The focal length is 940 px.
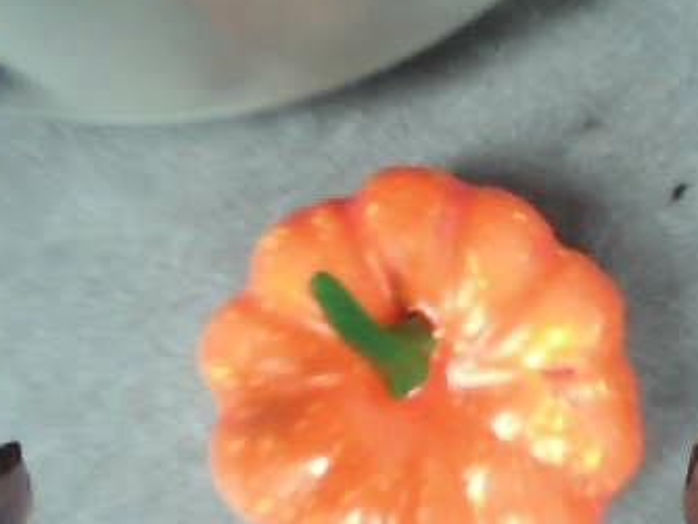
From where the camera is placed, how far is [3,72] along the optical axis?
0.16 m

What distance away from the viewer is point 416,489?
6.22 inches

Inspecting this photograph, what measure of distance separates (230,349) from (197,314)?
5.1cm

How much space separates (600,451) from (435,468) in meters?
0.03

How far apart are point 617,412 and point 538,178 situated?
6.9cm

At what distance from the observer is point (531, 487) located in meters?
0.16

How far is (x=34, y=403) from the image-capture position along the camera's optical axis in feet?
0.74

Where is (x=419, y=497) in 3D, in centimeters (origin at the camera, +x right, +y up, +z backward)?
(1.2, -4.0, -15.8)

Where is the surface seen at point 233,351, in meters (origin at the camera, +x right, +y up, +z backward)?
(-0.021, -0.017, -0.172)

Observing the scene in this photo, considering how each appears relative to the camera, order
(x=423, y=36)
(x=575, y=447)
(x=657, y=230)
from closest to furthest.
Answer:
(x=575, y=447) < (x=423, y=36) < (x=657, y=230)

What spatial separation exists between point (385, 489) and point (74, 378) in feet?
0.32

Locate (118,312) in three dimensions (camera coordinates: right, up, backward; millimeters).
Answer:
(-55, -12, -224)

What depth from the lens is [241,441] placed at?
166 millimetres

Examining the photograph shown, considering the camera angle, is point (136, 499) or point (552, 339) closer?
point (552, 339)

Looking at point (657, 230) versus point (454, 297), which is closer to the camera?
point (454, 297)

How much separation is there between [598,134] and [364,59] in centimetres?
6.0

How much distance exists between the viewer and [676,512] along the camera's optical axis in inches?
7.93

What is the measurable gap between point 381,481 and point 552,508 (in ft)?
0.10

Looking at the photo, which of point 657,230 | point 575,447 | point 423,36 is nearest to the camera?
point 575,447

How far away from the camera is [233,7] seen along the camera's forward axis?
0.478ft

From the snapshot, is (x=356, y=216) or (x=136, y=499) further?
(x=136, y=499)

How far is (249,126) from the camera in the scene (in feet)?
0.74

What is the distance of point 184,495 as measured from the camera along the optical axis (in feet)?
0.71
